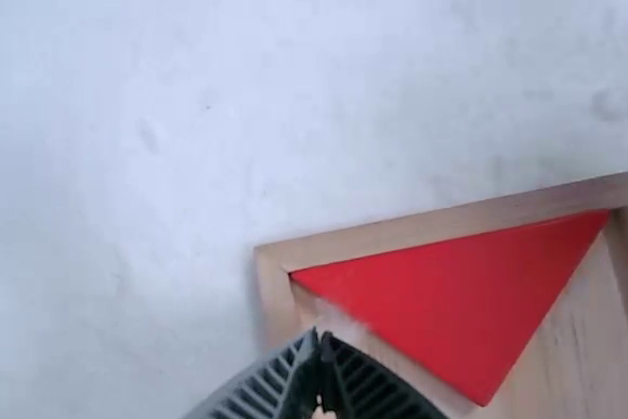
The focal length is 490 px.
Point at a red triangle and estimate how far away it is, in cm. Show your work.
Position in the image: (455, 304)
Opposite edges: (449, 239), (482, 405)
Size in pixels = √((482 - 449)² + (405 - 239)²) = 169 px
Actual size ≈ 5.0 cm
Distance = focal length × actual size / size in pixels = 490 × 5.0 / 169 = 14.5 cm
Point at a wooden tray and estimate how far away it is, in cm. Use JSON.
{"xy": [272, 293], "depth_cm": 15.0}
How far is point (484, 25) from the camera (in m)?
0.163
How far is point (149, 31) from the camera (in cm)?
16.9
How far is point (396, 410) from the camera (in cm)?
9.8
